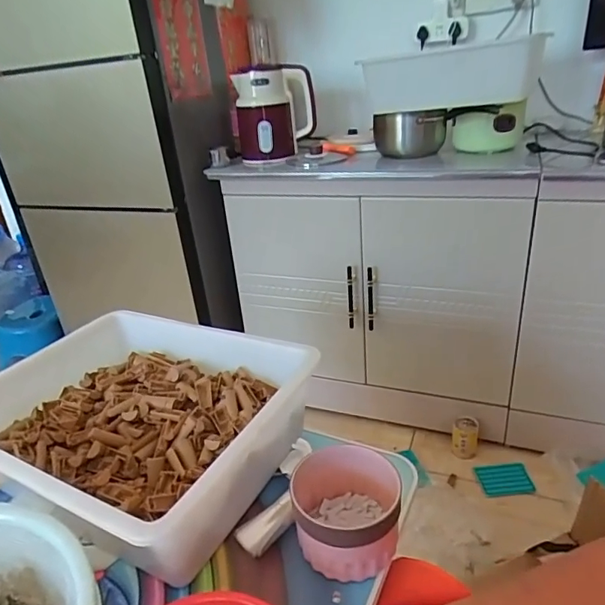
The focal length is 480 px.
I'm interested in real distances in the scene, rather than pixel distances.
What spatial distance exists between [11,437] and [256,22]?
1196 millimetres

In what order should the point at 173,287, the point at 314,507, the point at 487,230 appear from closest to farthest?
the point at 314,507 → the point at 487,230 → the point at 173,287

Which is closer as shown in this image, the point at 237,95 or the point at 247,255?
the point at 237,95

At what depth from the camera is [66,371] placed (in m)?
0.72

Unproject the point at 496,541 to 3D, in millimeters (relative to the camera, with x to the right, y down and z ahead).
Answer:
(398, 490, 978)

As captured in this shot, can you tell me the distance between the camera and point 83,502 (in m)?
0.43

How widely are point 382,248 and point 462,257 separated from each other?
18.3 centimetres

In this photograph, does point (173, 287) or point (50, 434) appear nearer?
point (50, 434)

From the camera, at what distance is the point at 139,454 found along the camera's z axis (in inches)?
23.07

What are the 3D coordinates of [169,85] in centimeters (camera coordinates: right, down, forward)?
(-31.8, -51.7, 113.9)

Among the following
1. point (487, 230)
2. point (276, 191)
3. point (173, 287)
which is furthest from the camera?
point (173, 287)

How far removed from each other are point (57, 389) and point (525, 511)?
1.01 meters

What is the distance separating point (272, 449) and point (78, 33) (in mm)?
1099

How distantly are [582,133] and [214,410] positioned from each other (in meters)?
1.11

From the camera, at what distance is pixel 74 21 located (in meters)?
1.11

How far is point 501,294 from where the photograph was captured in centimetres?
107.6

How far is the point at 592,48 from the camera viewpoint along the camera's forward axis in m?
1.03

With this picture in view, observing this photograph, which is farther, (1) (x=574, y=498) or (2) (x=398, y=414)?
(2) (x=398, y=414)

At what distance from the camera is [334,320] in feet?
4.15

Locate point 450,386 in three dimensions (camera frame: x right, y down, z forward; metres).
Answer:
(0.384, 0.217, 1.236)

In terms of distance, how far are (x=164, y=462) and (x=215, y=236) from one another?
31.14 inches

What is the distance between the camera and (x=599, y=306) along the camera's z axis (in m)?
1.01

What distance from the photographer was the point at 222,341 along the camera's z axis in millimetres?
699
